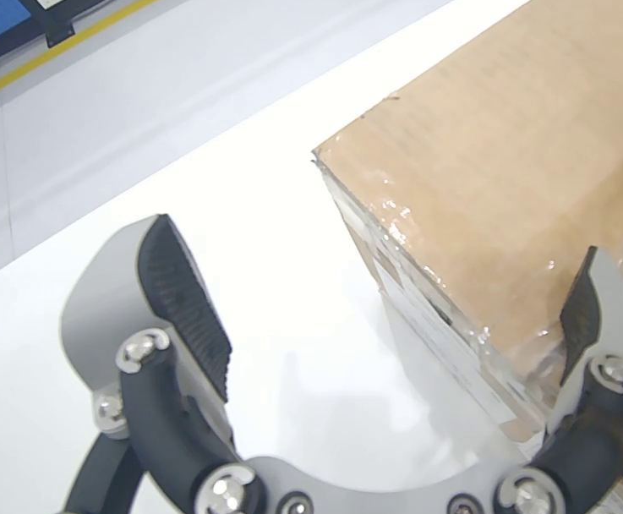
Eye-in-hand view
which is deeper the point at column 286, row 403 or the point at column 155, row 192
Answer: point at column 155, row 192
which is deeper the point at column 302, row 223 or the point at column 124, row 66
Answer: point at column 124, row 66
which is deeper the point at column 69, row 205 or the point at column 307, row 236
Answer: point at column 69, row 205
